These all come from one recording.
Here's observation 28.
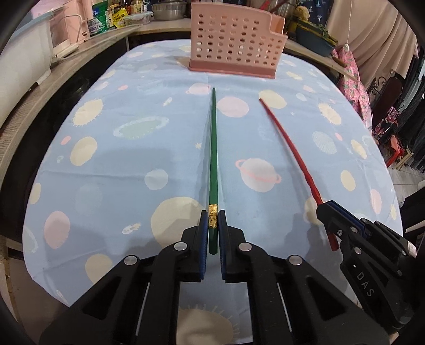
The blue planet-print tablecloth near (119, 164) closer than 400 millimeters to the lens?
Yes

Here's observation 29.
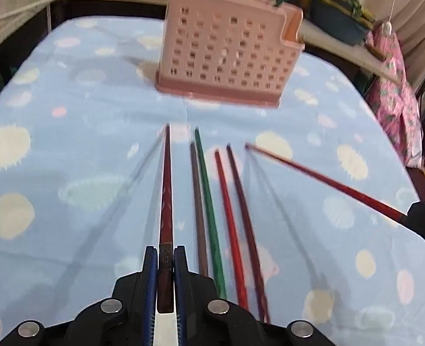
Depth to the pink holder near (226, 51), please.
From the viewpoint of this photo, the pink holder near (226, 51) is 318 millimeters away.

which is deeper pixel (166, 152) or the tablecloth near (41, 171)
For pixel (166, 152) versus the tablecloth near (41, 171), the deeper object is pixel (166, 152).

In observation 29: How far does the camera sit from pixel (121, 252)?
In camera coordinates, pixel (121, 252) has a depth of 208 millimeters.

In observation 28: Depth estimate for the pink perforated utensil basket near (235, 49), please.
From the lens, the pink perforated utensil basket near (235, 49) is about 239 millimeters away.

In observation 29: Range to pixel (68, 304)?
The camera sees pixel (68, 304) at a depth of 167 millimeters.

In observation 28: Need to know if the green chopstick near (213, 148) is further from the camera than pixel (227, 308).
Yes

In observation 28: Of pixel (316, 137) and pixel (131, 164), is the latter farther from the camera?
No

